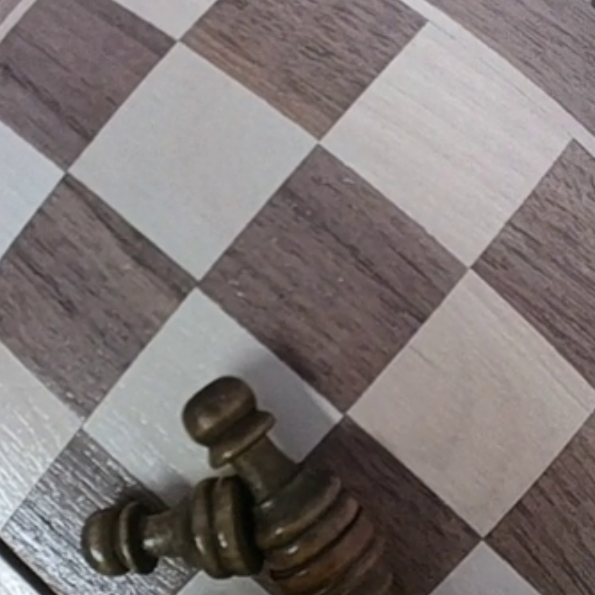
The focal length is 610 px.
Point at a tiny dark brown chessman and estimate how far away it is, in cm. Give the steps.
Position in the image: (323, 549)
Endpoints: (287, 594), (377, 527)
Span in pixels = sqrt((377 - 287)**2 + (594 - 527)**2) = 112 px
Physical span ~ 1.5 cm
Distance = focal length * physical span / span in pixels = 610 * 1.5 / 112 = 8.2 cm
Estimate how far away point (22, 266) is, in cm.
10.0
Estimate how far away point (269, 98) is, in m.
0.09
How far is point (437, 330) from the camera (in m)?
0.09
